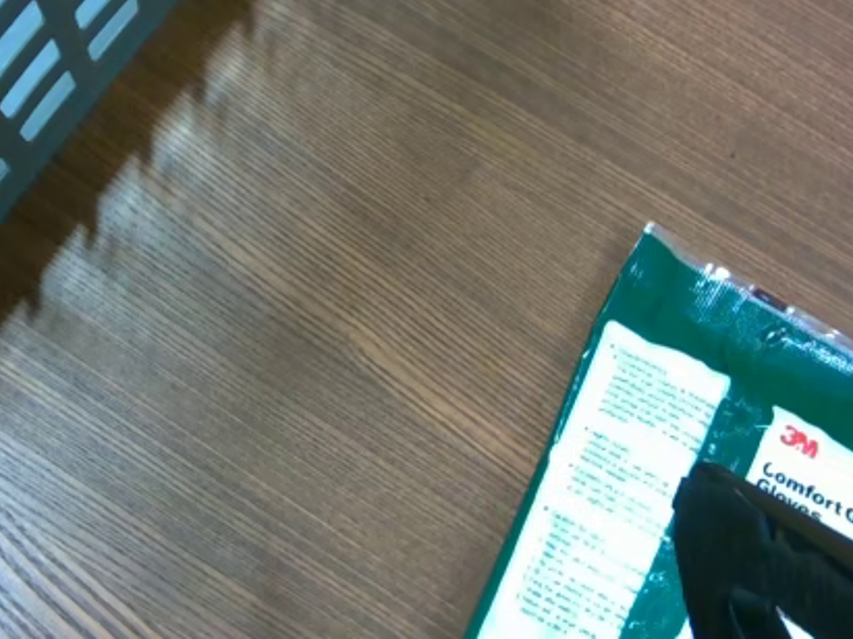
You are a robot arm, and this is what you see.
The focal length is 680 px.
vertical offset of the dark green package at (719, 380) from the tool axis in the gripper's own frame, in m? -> 0.086 down
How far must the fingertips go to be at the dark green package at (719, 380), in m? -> 0.231
